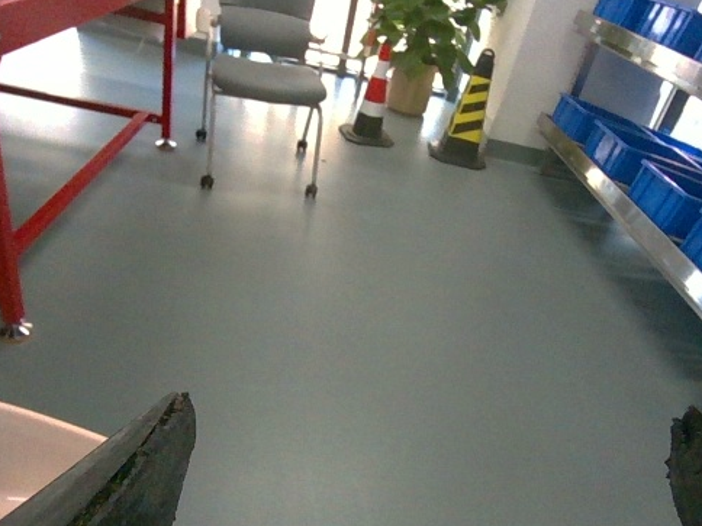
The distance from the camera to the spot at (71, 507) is 7 centimetres.
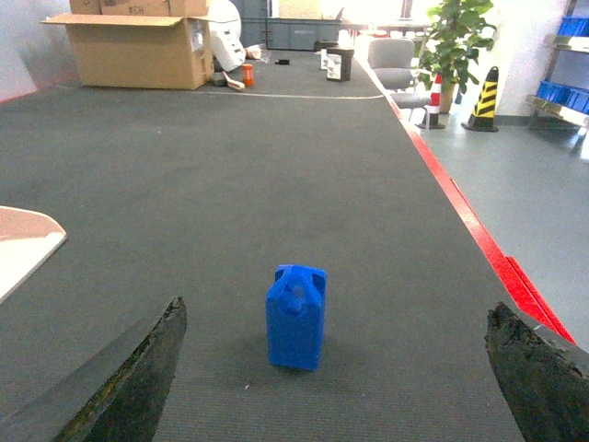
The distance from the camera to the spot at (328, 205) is 63 centimetres.
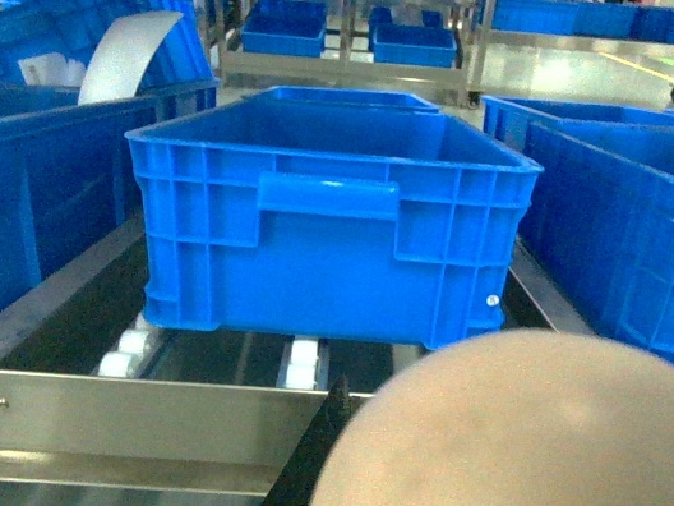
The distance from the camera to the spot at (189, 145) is 38 centimetres.
